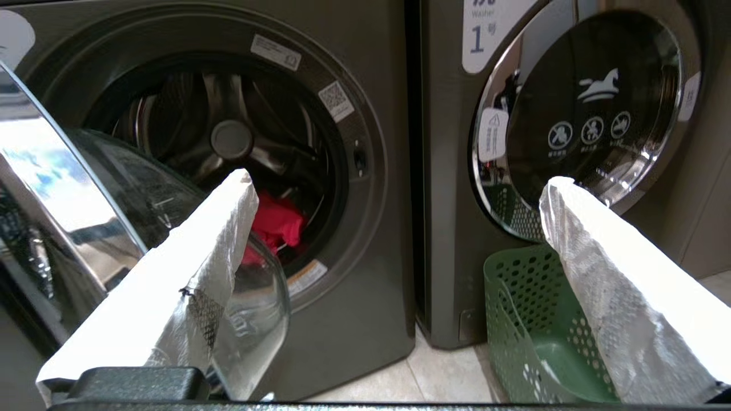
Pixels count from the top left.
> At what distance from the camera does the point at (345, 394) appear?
Approximately 89.6 cm
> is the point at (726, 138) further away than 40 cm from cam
Yes
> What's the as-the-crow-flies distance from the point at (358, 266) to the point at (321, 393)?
Approximately 36.7 cm
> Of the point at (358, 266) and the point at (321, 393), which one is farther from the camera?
The point at (321, 393)
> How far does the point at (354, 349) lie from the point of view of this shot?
Approximately 86.7 cm
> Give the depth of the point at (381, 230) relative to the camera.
Approximately 74.6 cm
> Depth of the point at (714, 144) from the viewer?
Approximately 86.6 cm
